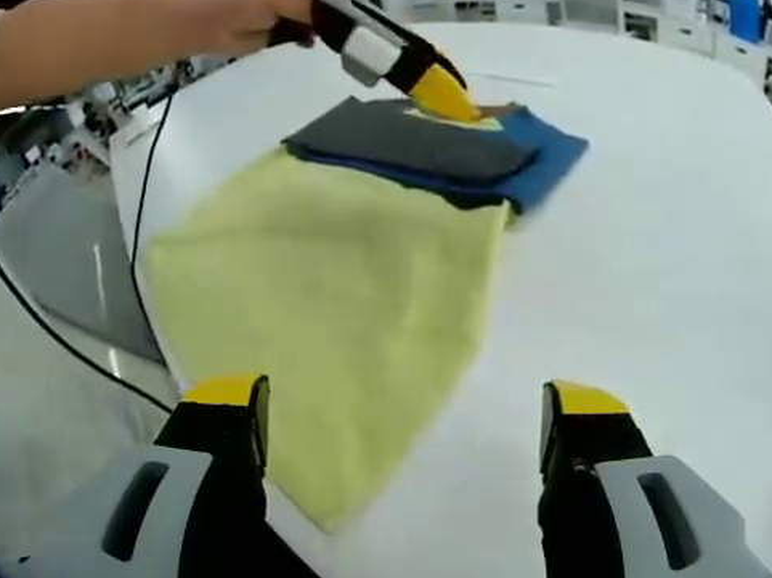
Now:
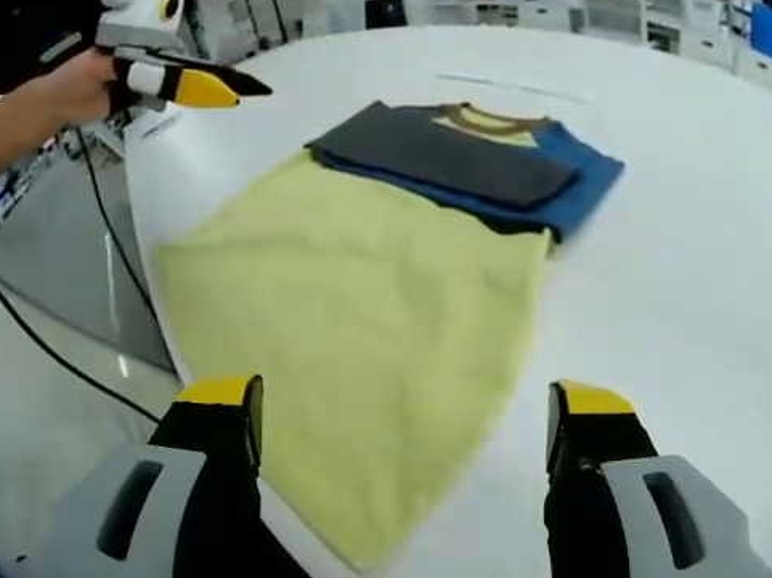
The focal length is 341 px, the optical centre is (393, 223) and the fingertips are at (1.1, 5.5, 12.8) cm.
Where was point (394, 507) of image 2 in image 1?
[360, 467]
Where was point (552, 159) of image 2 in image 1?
[515, 140]
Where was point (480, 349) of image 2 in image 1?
[441, 315]
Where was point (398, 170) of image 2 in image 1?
[368, 158]
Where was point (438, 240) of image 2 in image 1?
[404, 218]
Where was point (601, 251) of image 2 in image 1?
[562, 221]
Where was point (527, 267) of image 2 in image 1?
[486, 238]
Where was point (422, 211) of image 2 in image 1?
[389, 193]
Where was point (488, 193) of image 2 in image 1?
[451, 173]
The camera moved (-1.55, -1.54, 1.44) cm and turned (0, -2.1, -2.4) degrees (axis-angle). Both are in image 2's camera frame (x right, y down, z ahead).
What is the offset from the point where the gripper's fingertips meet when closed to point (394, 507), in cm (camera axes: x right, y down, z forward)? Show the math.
Same point in image 1: (360, 467)
Lens distortion: too large to triangulate
Depth by eye ≈ 11.7 cm
Right of the camera ≈ 0.0 cm
Down from the camera ≈ 13.1 cm
Offset = (right, down, depth) - fingertips = (0.0, 13.1, 11.7) - (1.1, 5.5, 12.8) = (-1.1, 7.6, -1.1) cm
Between the fingers? no
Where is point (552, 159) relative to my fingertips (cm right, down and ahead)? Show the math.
Same point in image 1: (515, 140)
Lens distortion: too large to triangulate
Depth by eye ≈ 30.3 cm
Right of the camera ≈ 15.5 cm
Down from the camera ≈ -6.2 cm
Offset = (right, down, depth) - fingertips = (15.5, -6.2, 30.3) - (1.1, 5.5, 12.8) = (14.4, -11.7, 17.5) cm
Between the fingers? no
